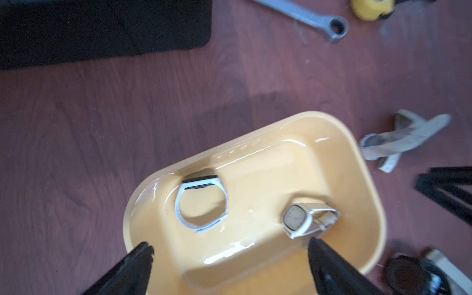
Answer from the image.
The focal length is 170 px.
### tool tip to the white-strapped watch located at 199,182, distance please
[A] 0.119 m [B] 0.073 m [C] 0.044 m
[A]

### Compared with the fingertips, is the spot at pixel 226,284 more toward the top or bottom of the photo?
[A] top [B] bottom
[B]

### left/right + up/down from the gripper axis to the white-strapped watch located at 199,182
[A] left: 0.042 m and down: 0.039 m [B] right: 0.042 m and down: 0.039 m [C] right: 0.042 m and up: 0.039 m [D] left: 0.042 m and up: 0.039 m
[A]

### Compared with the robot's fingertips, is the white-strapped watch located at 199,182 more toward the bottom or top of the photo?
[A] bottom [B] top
[B]

